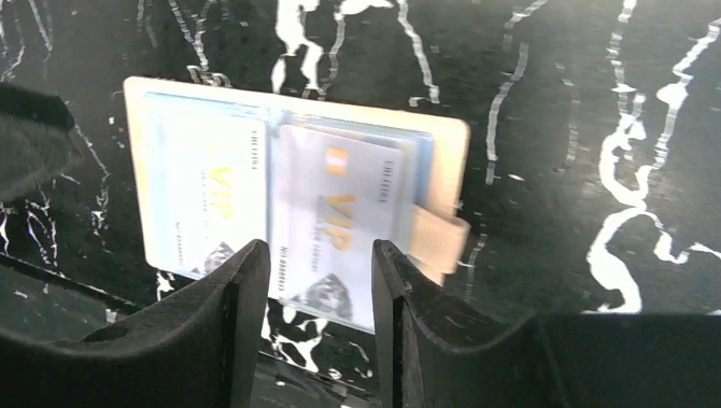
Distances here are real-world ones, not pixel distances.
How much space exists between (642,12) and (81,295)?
13.07 inches

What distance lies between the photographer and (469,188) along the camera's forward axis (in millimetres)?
193

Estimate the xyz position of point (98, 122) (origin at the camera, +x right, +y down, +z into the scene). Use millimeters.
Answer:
(-136, -42, 235)

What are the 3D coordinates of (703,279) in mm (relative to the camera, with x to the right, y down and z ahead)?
(129, 28, 180)

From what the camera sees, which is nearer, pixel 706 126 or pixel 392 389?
pixel 392 389

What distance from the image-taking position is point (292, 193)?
205 mm

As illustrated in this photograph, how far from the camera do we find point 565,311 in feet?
0.658

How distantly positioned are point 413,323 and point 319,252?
135 millimetres

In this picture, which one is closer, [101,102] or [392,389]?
[392,389]

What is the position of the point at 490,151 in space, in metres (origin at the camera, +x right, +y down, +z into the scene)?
(0.051, -0.021, 0.185)

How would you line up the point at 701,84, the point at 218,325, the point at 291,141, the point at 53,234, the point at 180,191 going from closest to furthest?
1. the point at 218,325
2. the point at 701,84
3. the point at 291,141
4. the point at 180,191
5. the point at 53,234

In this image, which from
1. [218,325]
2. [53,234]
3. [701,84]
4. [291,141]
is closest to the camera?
[218,325]

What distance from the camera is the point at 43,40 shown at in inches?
8.87

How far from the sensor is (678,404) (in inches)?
1.22

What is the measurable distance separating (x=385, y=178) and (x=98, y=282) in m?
0.205

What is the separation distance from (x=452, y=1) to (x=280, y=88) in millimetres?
78

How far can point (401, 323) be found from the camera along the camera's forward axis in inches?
3.56

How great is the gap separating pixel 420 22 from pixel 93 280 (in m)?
0.245

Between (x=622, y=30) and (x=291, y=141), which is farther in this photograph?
(x=291, y=141)

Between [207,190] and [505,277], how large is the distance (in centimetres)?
14.2

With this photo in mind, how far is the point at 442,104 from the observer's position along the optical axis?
183 mm

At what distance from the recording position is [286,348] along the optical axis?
25.7cm

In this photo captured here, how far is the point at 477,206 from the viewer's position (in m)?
0.194
